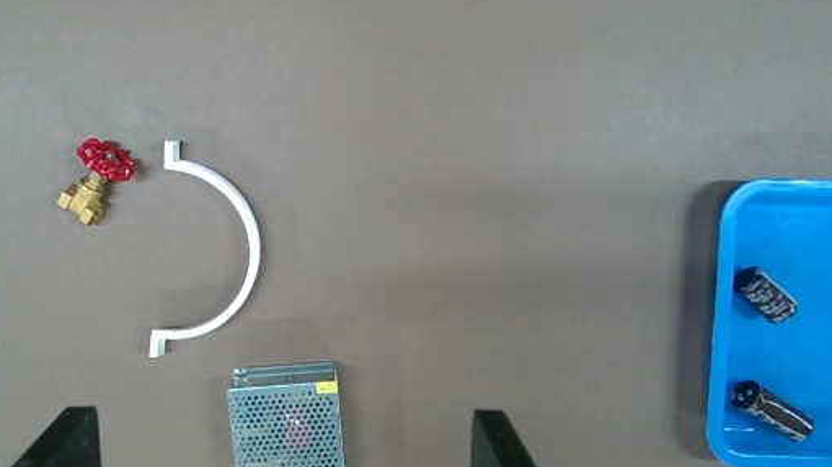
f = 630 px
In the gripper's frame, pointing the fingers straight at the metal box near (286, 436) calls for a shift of 25 mm left and 182 mm down.
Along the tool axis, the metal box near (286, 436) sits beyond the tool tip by 390 mm.
